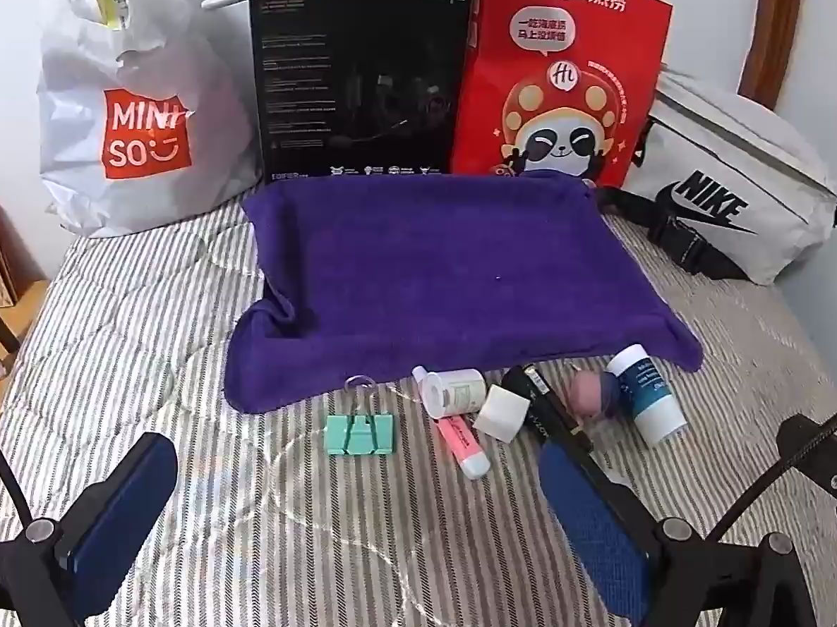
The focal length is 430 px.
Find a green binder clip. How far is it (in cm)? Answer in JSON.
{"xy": [360, 432], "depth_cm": 26.4}
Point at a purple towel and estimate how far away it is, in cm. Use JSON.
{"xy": [387, 276], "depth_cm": 36.9}
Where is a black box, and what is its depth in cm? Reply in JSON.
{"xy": [360, 60], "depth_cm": 36.7}
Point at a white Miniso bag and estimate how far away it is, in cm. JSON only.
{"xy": [145, 123], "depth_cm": 31.6}
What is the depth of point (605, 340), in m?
0.301
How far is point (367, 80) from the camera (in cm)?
38.3
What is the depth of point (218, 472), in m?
0.255
